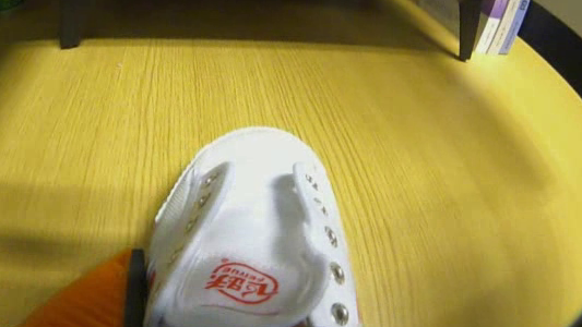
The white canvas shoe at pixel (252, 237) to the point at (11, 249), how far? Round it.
0.13 meters
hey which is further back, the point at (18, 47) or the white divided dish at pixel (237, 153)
Not in frame
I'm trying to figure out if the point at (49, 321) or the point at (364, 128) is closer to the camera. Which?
The point at (49, 321)
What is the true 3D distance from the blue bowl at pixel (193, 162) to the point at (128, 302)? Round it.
Not in this picture
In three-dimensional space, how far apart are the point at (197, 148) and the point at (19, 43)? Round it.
0.23 meters
